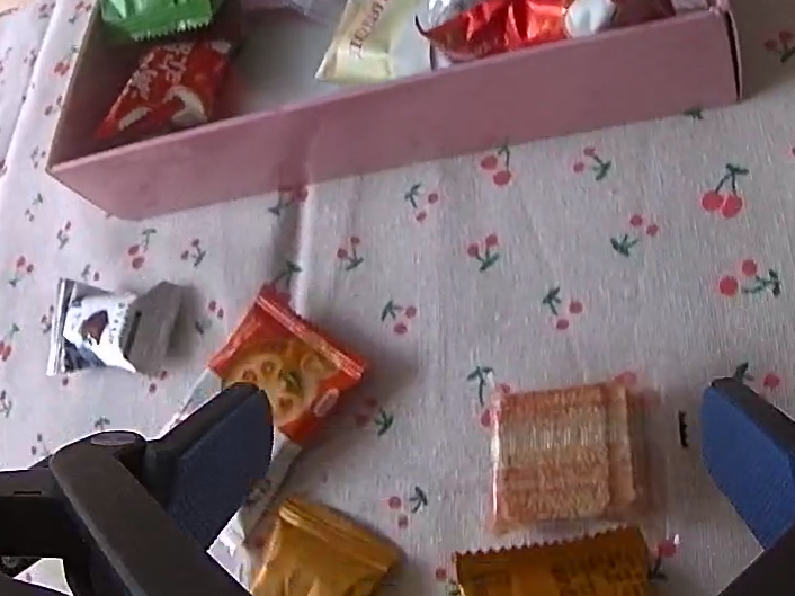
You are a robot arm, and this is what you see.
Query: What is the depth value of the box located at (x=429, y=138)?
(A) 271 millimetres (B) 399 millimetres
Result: A
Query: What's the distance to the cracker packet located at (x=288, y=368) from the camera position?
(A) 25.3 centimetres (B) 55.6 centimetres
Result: A
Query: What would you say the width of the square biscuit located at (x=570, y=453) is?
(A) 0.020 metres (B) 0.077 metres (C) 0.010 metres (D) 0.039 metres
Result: D
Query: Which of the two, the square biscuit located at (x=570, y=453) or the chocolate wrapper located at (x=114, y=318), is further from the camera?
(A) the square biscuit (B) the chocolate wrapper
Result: B
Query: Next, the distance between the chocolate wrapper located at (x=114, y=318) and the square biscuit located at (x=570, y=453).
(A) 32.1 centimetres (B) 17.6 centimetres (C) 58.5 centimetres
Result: B
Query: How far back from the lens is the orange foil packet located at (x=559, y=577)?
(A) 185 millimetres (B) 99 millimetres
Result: A
